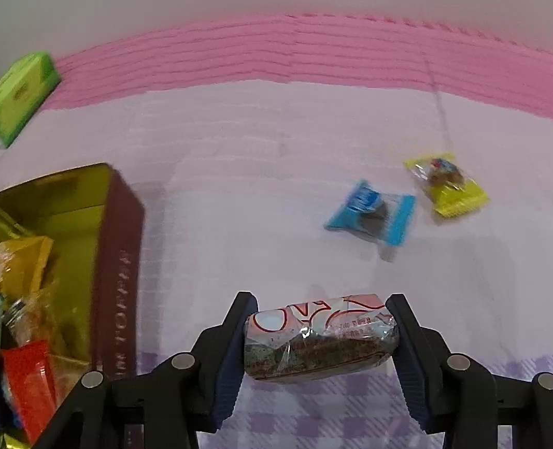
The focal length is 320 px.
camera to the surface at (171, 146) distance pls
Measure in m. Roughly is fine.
0.27 meters
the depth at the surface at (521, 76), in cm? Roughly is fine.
28 centimeters
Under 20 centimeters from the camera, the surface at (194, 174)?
nope
